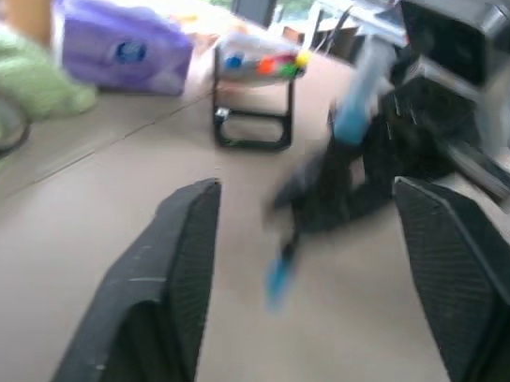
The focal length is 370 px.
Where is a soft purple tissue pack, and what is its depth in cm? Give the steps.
Pixel: (117, 47)
Edges: (62, 34), (189, 60)
Span in the image = sqrt((189 - 62)^2 + (60 - 34)^2) = 130 px
Real span: about 11.3 cm
Depth = focal length * real span / span in the image = 370 * 11.3 / 130 = 32.2 cm
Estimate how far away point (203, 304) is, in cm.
7.9
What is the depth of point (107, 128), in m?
0.314
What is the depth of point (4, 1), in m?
0.353
